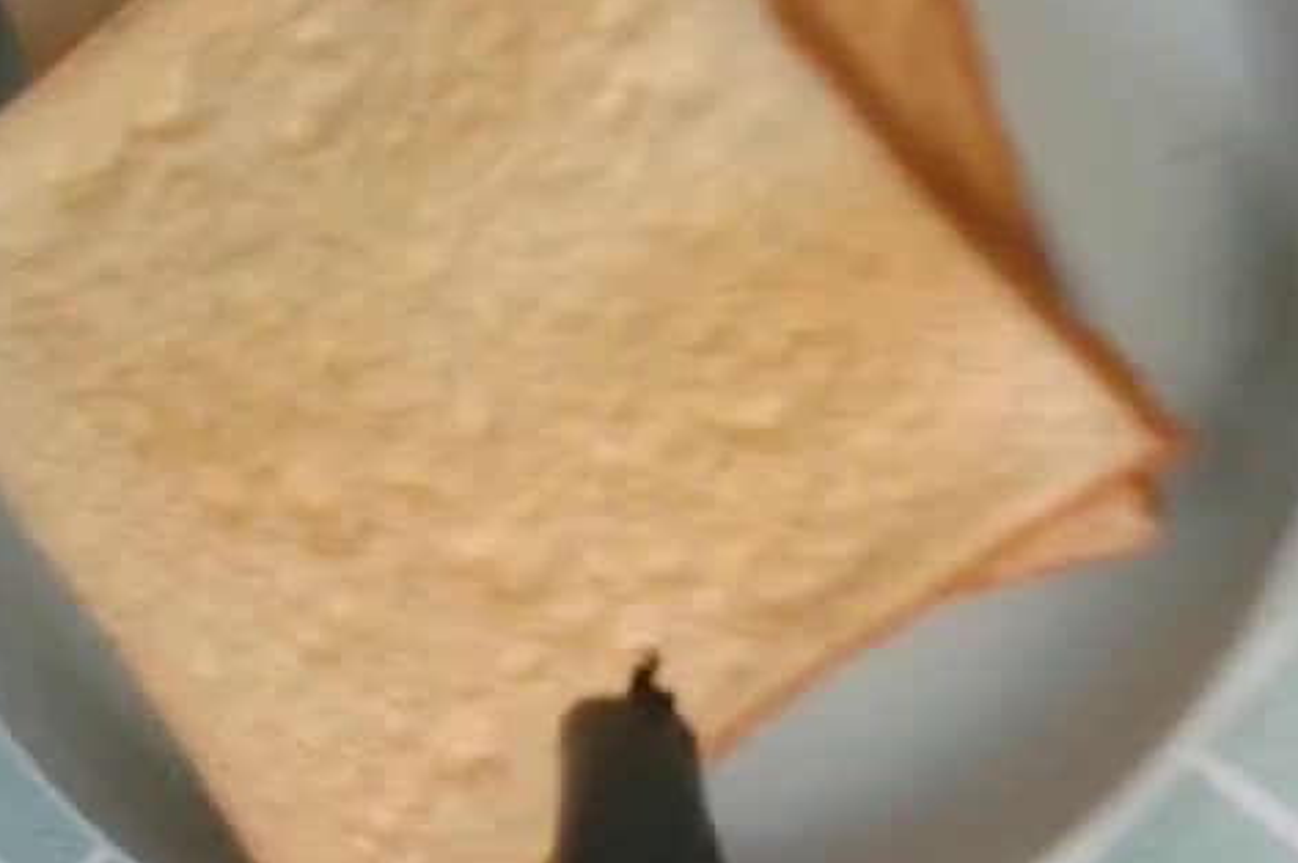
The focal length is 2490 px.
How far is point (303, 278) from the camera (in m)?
0.292
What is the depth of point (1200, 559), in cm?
28.7
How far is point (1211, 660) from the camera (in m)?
0.278
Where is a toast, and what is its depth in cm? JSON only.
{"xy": [466, 344], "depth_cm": 28.7}
